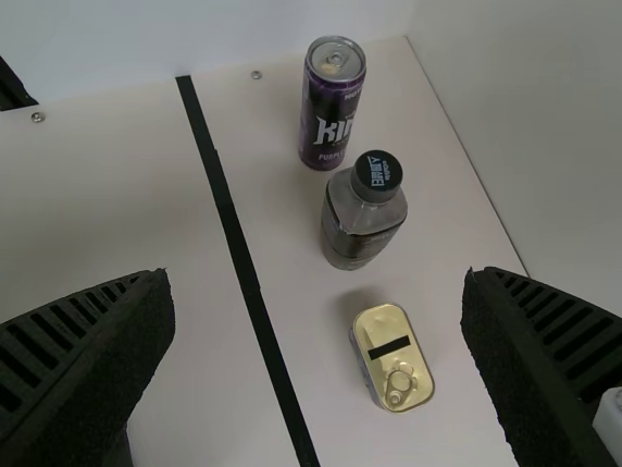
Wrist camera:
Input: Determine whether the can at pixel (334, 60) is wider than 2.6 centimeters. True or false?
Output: True
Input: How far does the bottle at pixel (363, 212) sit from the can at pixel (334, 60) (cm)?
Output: 14.6 centimeters
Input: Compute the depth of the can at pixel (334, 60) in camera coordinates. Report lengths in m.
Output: 0.385 meters
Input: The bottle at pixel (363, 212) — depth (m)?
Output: 0.357 meters
